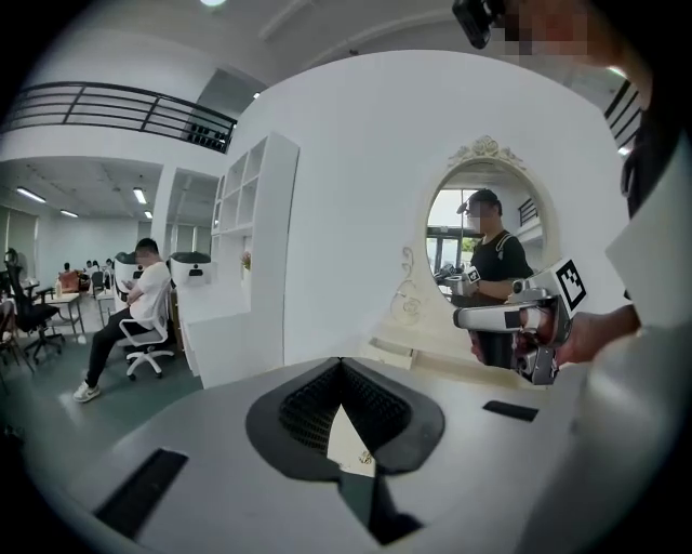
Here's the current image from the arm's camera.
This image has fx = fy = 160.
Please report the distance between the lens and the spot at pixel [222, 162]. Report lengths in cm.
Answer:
Approximately 205.9cm.
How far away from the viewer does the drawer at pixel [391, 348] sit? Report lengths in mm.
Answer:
Approximately 514mm.
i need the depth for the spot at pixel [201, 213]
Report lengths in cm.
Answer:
Approximately 309.5cm.
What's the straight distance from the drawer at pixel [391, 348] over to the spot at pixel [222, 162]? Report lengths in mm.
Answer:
Approximately 3497mm.
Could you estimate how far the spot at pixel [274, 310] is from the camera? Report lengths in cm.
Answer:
Approximately 104.9cm.
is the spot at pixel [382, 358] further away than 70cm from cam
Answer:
No.
